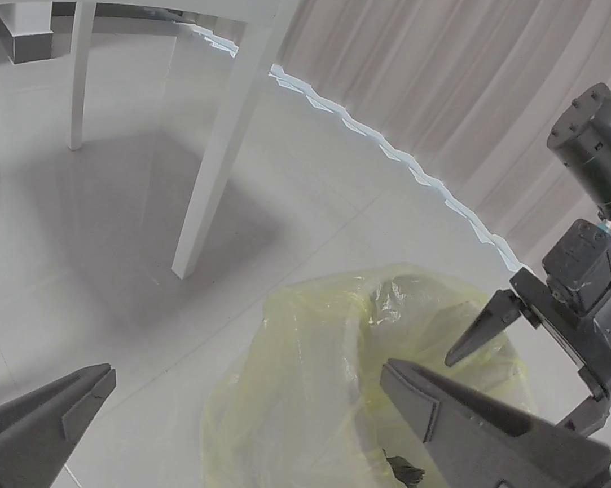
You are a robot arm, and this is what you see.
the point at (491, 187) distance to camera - 47 inches
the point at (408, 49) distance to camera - 44 inches
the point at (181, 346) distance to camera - 14 inches
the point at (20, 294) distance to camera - 10 inches
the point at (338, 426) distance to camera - 6 inches
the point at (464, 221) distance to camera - 49 inches
